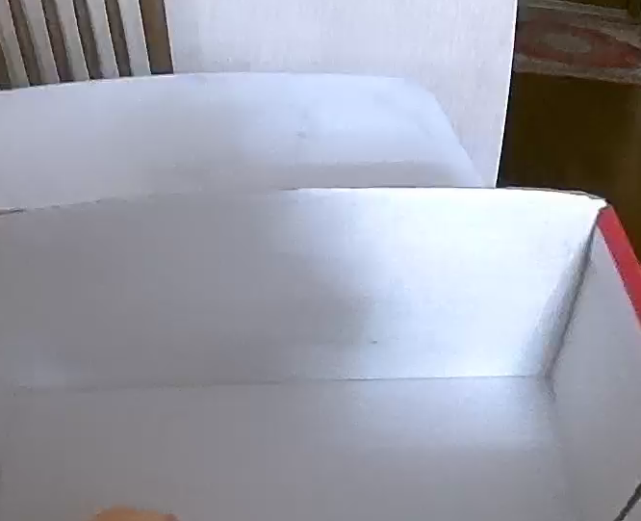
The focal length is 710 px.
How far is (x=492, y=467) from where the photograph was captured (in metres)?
0.274

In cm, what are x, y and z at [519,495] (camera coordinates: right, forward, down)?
(8.4, 26.5, 8.9)

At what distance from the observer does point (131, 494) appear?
0.266 metres

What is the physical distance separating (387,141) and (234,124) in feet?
0.331

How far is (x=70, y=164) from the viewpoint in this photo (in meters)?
0.439

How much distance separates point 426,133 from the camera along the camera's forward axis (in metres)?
0.451

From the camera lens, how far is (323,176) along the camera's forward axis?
0.416m

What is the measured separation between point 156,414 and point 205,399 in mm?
23

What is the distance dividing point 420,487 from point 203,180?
0.230 metres

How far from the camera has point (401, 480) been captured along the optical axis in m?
0.271

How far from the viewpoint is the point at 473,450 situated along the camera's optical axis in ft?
0.920

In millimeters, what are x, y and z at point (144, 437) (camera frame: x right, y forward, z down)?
(-75, 286, 76)

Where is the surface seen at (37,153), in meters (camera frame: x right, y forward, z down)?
(-0.190, 0.453, -0.080)

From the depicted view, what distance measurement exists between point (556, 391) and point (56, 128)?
0.374m

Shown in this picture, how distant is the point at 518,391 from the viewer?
0.994 ft

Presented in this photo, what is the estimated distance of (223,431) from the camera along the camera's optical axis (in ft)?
0.946
